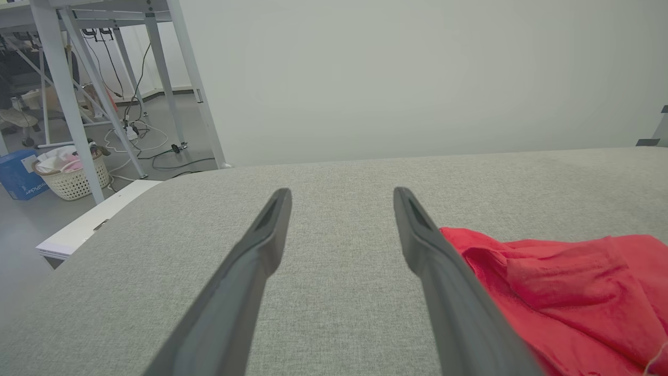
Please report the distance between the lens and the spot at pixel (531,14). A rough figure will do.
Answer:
roughly 20 in
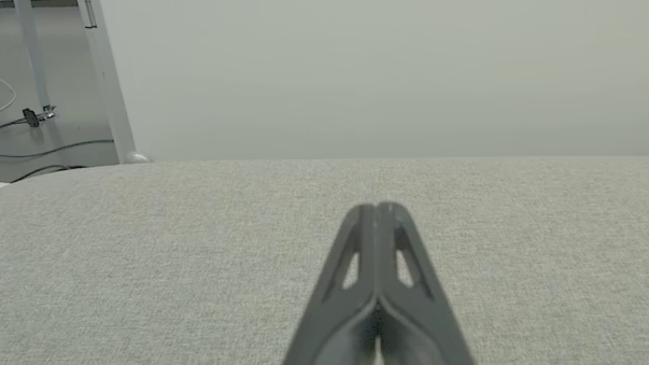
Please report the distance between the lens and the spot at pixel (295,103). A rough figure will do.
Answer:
roughly 28 in
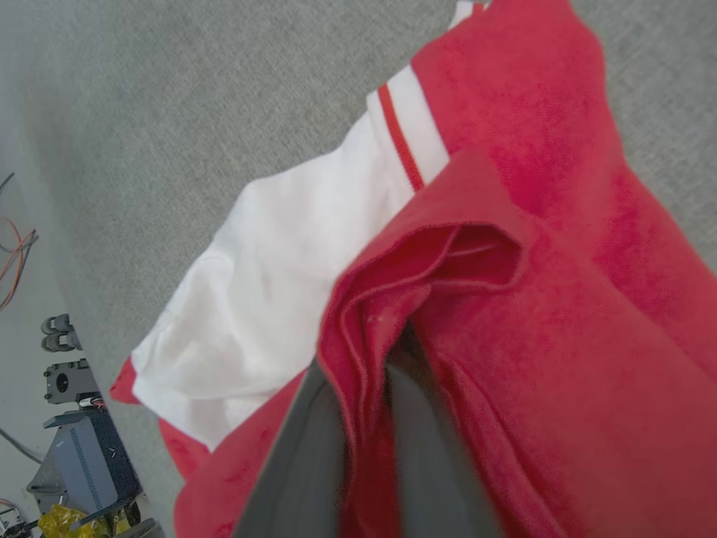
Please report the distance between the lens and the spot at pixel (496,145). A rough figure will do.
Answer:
roughly 4 in
